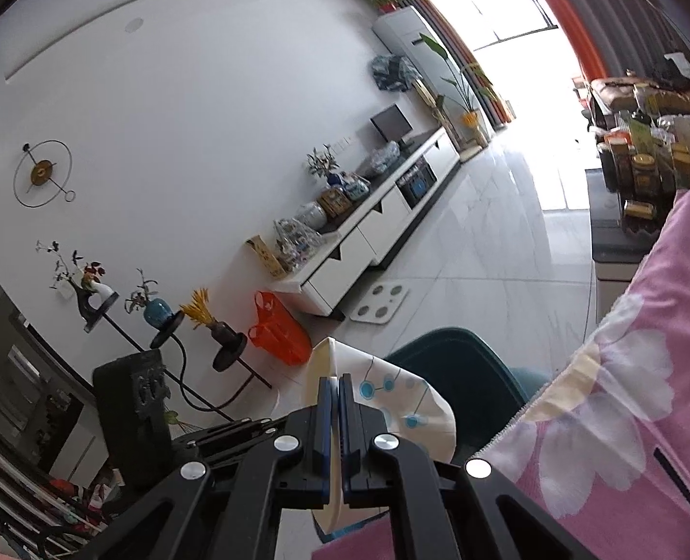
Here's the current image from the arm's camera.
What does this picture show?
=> It shows a gripper holding a crumpled, pale item with blue dots over a dark teal container in a home living room.
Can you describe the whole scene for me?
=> This is a tilted view of a bright living room with white walls and a shiny tiled floor. A long, low white cabinet with a dark top stands along the wall, with vases, plants and other items on and around it. In the foreground, dark gripper jaws hold a crumpled white item with blue dots, near a pink flowered cloth.
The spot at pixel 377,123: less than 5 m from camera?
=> yes
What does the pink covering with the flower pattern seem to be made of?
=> It seems to be made of soft, fuzzy fabric.
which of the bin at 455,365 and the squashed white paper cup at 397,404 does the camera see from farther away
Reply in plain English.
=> That's the bin.
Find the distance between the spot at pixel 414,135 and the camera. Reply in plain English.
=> Depth: 2.56 m.
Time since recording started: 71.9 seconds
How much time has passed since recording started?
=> 71.9 seconds have passed since recording started.
